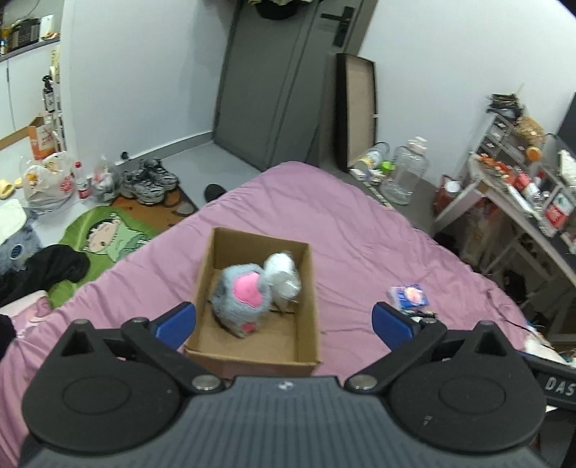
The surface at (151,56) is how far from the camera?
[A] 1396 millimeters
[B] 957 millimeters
[B]
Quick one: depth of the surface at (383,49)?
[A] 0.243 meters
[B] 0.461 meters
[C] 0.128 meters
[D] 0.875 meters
[D]
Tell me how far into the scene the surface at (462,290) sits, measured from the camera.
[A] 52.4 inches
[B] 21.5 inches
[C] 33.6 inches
[B]
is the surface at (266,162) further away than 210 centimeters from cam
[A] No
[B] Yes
[A]
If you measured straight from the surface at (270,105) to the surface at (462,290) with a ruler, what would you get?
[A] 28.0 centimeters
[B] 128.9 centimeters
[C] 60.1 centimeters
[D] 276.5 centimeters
[B]
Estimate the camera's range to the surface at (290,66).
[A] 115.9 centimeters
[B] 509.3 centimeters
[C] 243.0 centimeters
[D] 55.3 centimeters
[A]
